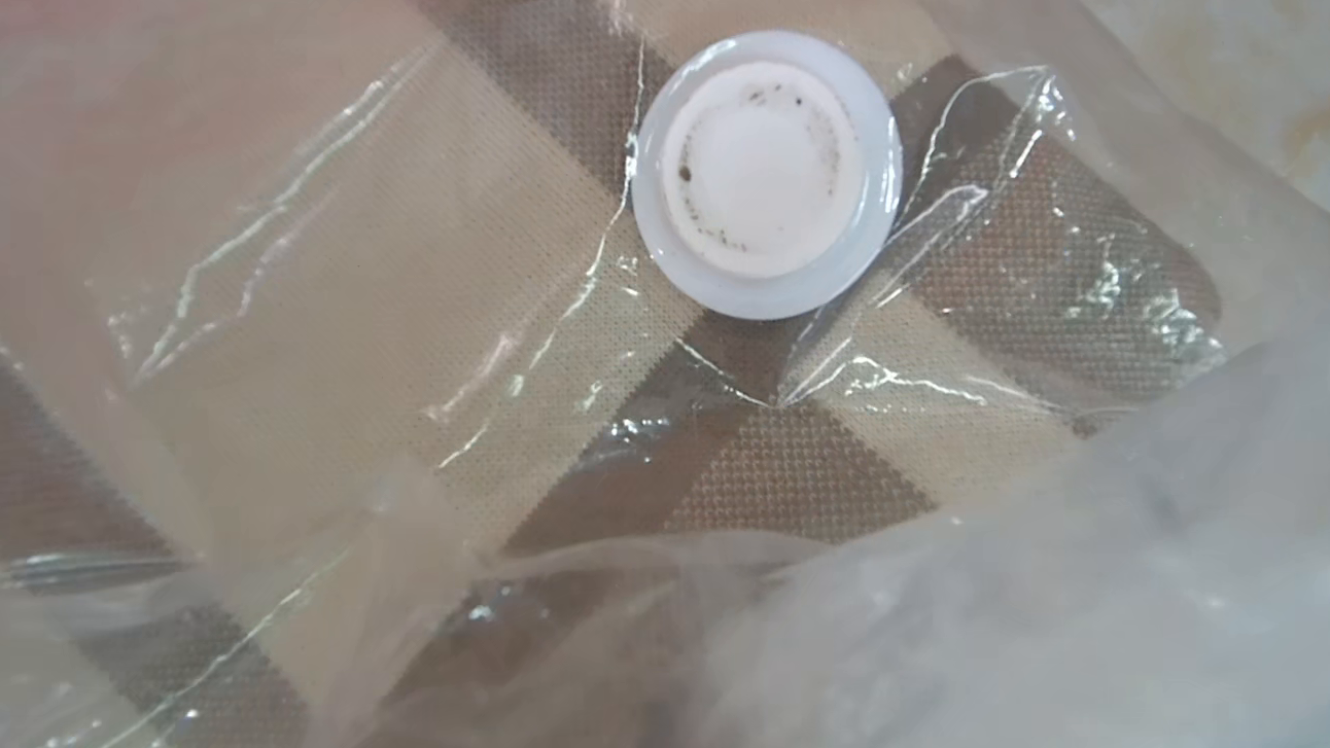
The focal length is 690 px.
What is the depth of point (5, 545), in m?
0.119
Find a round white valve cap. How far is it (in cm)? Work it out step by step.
Pixel: (767, 176)
Edges: (637, 161), (899, 189)
Apparent size = √((899 - 637)² + (189 - 161)²) = 263 px
Physical size ≈ 4.5 cm
Distance from the camera = focal length × physical size / apparent size = 690 × 4.5 / 263 = 11.8 cm
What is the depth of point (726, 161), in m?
0.116
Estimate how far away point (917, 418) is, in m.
0.125
